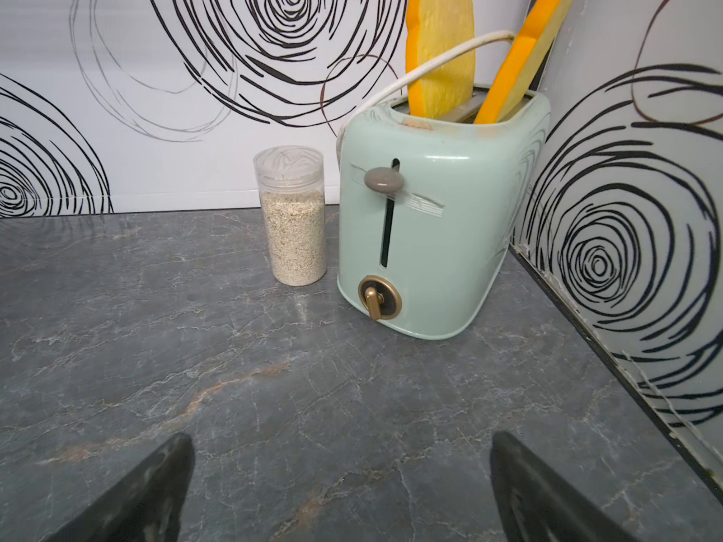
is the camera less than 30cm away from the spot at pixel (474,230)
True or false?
true

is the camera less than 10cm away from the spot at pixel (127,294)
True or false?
false

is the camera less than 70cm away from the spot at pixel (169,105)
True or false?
true

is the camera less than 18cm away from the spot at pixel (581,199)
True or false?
false

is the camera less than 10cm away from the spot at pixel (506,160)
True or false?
false

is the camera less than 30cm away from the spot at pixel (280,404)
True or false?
true

